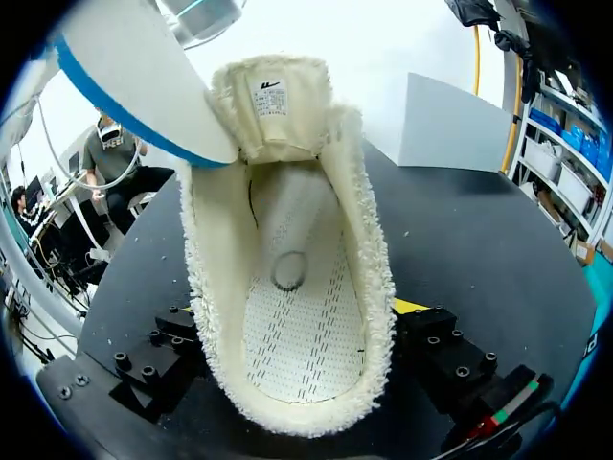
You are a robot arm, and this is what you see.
Input: Pick the nearer of the spot at pixel [400, 89] and the spot at pixel [306, 333].
A: the spot at pixel [306, 333]
B: the spot at pixel [400, 89]
Output: A
Input: Pick the nearer of the spot at pixel [142, 294] and the spot at pixel [228, 329].
A: the spot at pixel [228, 329]
B: the spot at pixel [142, 294]
Output: A
Input: Pick the nearer of the spot at pixel [406, 169] and the spot at pixel [344, 307].
A: the spot at pixel [406, 169]
B: the spot at pixel [344, 307]
Output: B
Input: If I'm looking through this camera, how far away is the spot at pixel [237, 334]?
A: 8.4 cm
B: 5.1 cm
C: 13.6 cm
Output: A
Input: Work out how far the spot at pixel [142, 294] is from the spot at pixel [237, 334].
A: 61.4 cm
B: 10.6 cm
C: 34.1 cm
D: 19.0 cm
Output: B
Input: Estimate the real-world distance between the spot at pixel [228, 329] and the spot at pixel [400, 89].
A: 18.9 cm
B: 11.5 cm
C: 7.0 cm
D: 30.9 cm
Output: D
Input: What distance separates the spot at pixel [344, 307] from the spot at pixel [306, 333]?
A: 2.5 cm
B: 1.3 cm
Output: A
